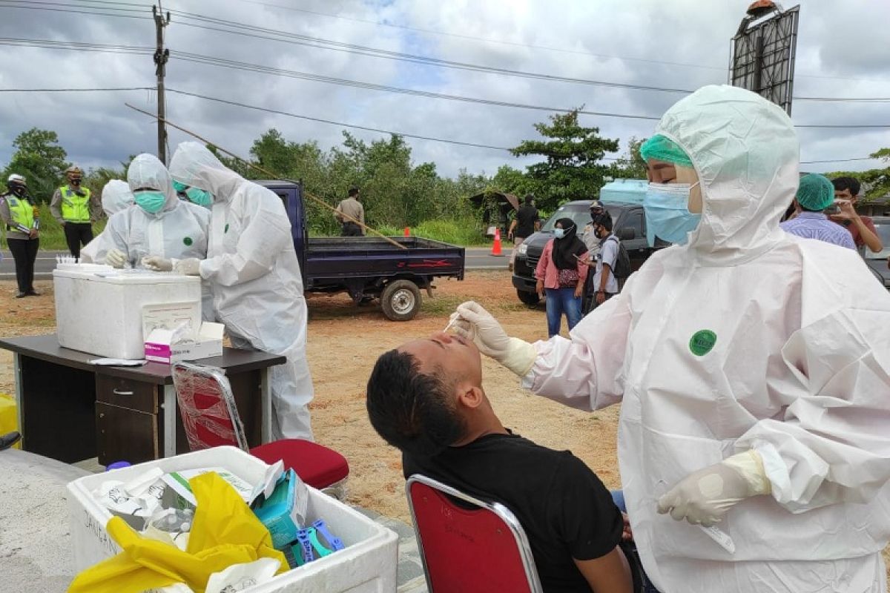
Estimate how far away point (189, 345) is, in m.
3.215
